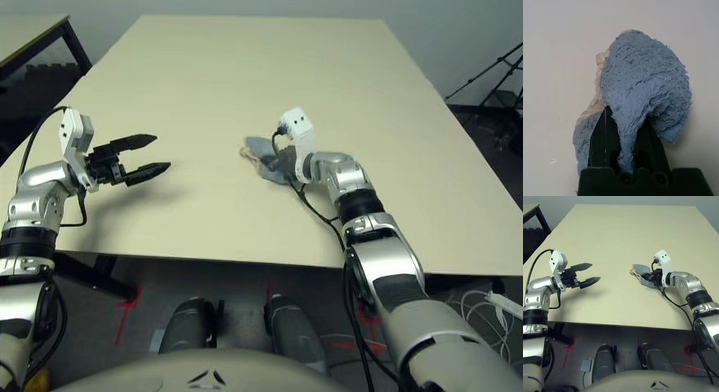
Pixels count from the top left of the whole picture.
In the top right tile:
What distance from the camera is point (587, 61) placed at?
6.44 inches

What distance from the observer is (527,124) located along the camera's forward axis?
0.134 metres

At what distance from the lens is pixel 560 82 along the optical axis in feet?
0.502

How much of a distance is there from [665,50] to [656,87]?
27 millimetres

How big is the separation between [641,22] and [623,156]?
0.156 meters

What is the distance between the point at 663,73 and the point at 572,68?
10.1cm

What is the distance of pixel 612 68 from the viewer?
0.103m

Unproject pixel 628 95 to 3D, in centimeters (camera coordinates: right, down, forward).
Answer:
(0.4, -0.1, 9.0)

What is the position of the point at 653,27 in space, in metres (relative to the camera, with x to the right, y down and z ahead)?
(0.036, -0.078, 0.179)

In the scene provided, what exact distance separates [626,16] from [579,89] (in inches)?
4.26

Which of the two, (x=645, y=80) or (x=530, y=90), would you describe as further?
(x=530, y=90)

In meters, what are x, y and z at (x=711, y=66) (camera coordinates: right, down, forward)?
(0.082, -0.028, 0.151)

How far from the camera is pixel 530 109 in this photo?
141mm

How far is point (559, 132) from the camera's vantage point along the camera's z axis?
13.0cm

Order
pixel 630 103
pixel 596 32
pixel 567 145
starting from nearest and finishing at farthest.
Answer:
pixel 630 103 < pixel 567 145 < pixel 596 32

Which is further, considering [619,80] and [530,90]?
[530,90]

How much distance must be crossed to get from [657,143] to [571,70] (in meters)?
0.114

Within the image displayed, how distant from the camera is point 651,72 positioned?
9.3 cm

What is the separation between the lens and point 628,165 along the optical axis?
81 mm

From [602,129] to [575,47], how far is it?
0.117 meters

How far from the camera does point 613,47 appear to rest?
11.0 centimetres

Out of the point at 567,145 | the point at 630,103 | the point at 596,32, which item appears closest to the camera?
the point at 630,103

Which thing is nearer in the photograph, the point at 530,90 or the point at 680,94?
the point at 680,94
